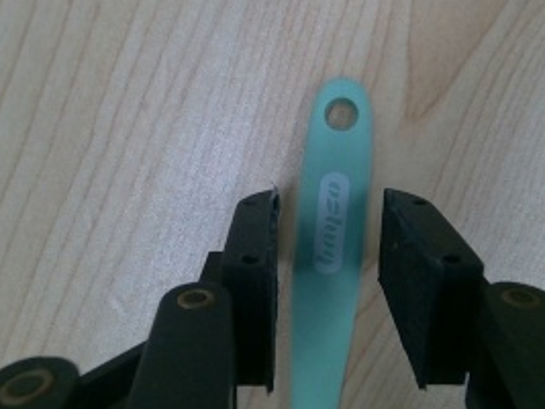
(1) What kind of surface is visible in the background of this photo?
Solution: A light wood-grain surface
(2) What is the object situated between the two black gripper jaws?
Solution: A teal handle
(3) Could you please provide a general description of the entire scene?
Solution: A teal handle with a rounded end, a hole near its tip and a pale oval label lies on a light surface with visible wood grain. The two black jaws of a gripper are positioned on either side of the handle. The remainder of the visible surface is clear.
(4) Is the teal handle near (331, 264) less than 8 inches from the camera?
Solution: yes
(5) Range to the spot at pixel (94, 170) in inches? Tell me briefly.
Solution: Depth: 4.6 inches.
